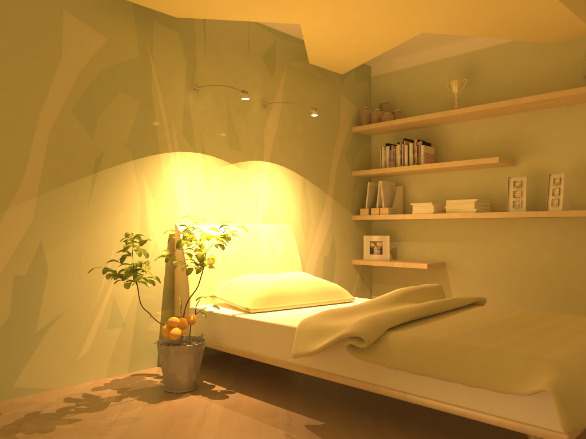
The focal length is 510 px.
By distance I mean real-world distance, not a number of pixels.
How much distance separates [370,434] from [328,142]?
8.96ft

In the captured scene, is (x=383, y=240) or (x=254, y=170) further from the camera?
(x=383, y=240)

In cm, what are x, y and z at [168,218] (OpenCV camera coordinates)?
(-79, -1, 322)

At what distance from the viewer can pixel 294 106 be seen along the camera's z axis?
406 centimetres

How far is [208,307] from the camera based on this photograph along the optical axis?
10.0 feet

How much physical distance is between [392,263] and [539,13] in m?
2.12

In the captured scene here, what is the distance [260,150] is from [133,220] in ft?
3.80

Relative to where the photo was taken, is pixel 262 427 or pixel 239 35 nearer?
pixel 262 427

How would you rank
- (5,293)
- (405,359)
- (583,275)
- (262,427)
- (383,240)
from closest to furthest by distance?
(405,359), (262,427), (5,293), (583,275), (383,240)

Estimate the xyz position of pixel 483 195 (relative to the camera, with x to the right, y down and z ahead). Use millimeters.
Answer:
(1517, -189, 4045)

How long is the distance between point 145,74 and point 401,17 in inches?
63.4

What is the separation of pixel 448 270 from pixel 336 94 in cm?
179

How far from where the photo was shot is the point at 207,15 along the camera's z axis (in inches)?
121

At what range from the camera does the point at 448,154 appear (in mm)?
4260

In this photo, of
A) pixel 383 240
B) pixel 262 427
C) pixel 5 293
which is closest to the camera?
pixel 262 427

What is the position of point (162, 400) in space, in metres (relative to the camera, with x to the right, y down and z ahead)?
(-0.65, 0.90, 2.53)

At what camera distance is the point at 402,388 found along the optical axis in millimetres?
2030

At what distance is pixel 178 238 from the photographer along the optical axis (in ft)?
10.4

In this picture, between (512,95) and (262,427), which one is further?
(512,95)

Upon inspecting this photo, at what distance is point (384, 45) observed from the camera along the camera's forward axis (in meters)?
3.59

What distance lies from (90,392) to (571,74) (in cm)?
373

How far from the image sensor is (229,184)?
358 cm

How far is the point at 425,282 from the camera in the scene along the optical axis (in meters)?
4.39
